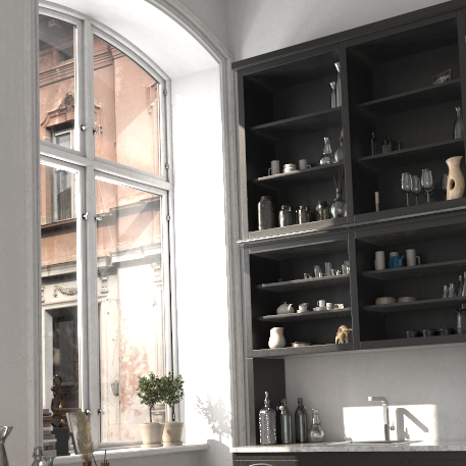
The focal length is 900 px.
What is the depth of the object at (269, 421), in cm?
597.6
